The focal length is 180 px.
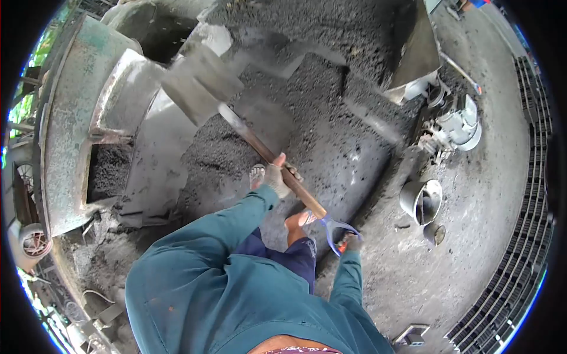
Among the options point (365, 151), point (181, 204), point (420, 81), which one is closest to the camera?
point (420, 81)

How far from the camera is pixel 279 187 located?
55.3cm

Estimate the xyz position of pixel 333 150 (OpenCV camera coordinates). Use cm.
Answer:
(36.0, -19.5, 120.6)

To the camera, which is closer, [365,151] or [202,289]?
[202,289]

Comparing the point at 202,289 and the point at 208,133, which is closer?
the point at 202,289

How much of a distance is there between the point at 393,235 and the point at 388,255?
0.152 metres

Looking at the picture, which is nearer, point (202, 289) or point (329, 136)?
point (202, 289)

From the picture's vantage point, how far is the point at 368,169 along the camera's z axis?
3.853 ft

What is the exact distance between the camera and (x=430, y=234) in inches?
36.68

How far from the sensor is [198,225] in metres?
0.325

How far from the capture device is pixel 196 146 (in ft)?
3.954

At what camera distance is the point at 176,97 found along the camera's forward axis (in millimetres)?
536

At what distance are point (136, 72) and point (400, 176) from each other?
1.525 meters

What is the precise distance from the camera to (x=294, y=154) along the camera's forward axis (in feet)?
4.103

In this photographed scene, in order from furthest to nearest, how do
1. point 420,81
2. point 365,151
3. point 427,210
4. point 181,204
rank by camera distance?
point 181,204 > point 365,151 > point 427,210 > point 420,81

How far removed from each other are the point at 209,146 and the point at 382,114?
4.062 ft

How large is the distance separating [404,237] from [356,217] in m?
0.400

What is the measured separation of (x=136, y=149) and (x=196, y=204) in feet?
2.411

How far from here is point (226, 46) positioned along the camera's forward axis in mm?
958

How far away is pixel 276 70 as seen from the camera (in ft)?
3.688

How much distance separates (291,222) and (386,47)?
42.40 inches

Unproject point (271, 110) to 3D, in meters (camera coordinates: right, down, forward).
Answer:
(-0.070, -0.479, 1.225)

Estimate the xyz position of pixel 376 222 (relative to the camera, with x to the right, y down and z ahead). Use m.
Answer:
(0.593, 0.272, 1.003)
